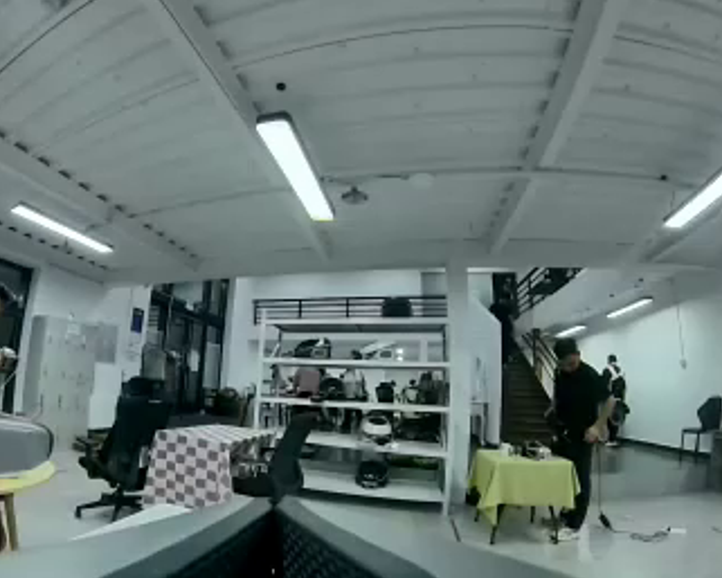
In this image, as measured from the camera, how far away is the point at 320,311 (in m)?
6.324

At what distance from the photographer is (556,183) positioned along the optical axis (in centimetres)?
299.2

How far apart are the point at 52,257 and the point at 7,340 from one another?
4.684ft

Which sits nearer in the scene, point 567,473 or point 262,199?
point 567,473

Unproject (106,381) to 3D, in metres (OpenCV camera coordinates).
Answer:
(-4.050, 1.417, 4.347)

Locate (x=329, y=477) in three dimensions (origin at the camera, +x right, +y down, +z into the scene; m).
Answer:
(-0.280, 2.063, 3.377)

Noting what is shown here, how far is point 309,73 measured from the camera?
1.938 metres

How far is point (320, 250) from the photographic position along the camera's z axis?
4.025 m

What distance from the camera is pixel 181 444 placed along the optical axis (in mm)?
1944

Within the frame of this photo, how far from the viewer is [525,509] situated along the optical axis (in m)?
3.002

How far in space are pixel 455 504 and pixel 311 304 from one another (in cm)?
419.3

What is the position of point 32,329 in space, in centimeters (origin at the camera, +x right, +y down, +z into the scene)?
(-455.7, 42.7, 337.8)

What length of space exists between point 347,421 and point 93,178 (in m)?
3.749

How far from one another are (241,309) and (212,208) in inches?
109.74

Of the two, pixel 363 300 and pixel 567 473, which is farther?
pixel 363 300

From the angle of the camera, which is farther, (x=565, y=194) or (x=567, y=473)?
(x=565, y=194)

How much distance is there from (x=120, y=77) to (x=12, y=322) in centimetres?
415.4

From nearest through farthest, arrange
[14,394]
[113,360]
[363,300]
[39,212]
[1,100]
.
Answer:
1. [1,100]
2. [39,212]
3. [14,394]
4. [113,360]
5. [363,300]

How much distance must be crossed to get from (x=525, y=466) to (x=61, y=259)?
6280 mm

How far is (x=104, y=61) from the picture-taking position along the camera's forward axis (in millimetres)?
1537

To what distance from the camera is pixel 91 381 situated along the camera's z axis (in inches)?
155.75

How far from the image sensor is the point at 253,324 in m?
5.776

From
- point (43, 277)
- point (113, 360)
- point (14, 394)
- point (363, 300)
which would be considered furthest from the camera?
point (363, 300)
